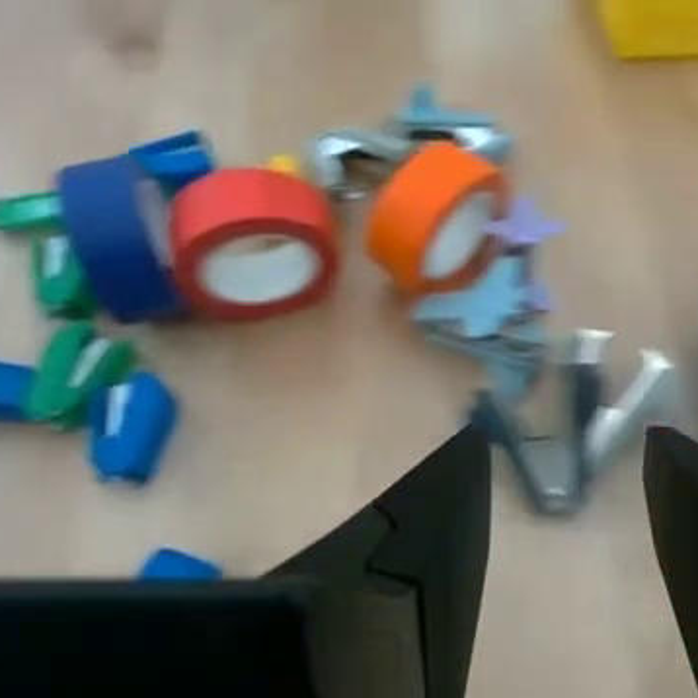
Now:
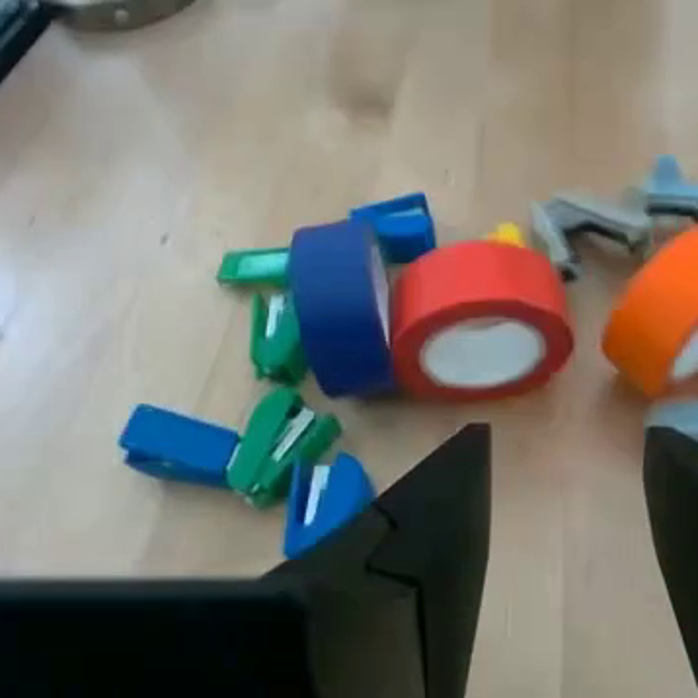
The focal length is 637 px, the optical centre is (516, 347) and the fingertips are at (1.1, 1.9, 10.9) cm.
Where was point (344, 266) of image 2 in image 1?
[114, 200]
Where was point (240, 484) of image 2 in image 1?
[39, 412]
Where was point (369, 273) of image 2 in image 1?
[138, 204]
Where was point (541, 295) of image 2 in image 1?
[303, 212]
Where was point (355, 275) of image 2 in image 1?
[125, 207]
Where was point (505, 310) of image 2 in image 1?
[271, 228]
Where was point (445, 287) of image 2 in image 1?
[209, 211]
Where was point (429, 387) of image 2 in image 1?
[217, 306]
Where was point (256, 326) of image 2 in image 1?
[37, 267]
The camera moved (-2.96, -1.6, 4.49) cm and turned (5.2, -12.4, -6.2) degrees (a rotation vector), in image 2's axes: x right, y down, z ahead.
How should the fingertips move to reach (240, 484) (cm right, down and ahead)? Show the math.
Match in image 1: (39, 412)
Lens distortion: small
With the camera's turn undone = (39, 412) rotated by (-5.2, 12.4, 6.2) degrees = (217, 420)
Shift in y = 420 - 484 = -64 px
Pixels from centre = 420 - 347 = 73 px
Depth = (focal length * move down - pixels from centre * move ahead) / shift = (637 * (-1.6) - 73 * 4.49) / (-64) = (-1019.2 - 327.77) / (-64) = -1346.97 / (-64) = 21.0 cm
Right of the camera = (x - centre x) * depth / focal length = (240 - 516) * 21.0 / 637 = -9.1 cm
Down from the camera = (y - centre y) * depth / focal length = (484 - 347) * 21.0 / 637 = 4.5 cm
Offset = (right, down, depth) - fingertips = (-9.1, 4.5, 21.0) - (1.1, 1.9, 10.9) = (-10.2, 2.6, 10.1) cm
Is that point where the fingertips would close? no
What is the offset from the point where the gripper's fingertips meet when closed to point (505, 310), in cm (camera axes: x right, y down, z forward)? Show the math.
Match in image 1: (271, 228)
Lens distortion: small
With the camera's turn undone = (271, 228) rotated by (-5.2, 12.4, 6.2) degrees = (431, 275)
Shift in x = 431 - 505 = -74 px
Pixels from centre = 431 - 516 = -85 px
Depth = (focal length * move right - pixels from centre * move ahead) / shift = (637 * (-2.96) - (-85) * 4.49) / (-74) = (-1885.52 - (-381.65)) / (-74) = -1503.87 / (-74) = 20.3 cm
Right of the camera = (x - centre x) * depth / focal length = (505 - 516) * 20.3 / 637 = -0.4 cm
Down from the camera = (y - centre y) * depth / focal length = (310 - 347) * 20.3 / 637 = -1.2 cm
Offset = (right, down, depth) - fingertips = (-0.4, -1.2, 20.3) - (1.1, 1.9, 10.9) = (-1.5, -3.1, 9.4) cm
Is that point where the fingertips would close? no
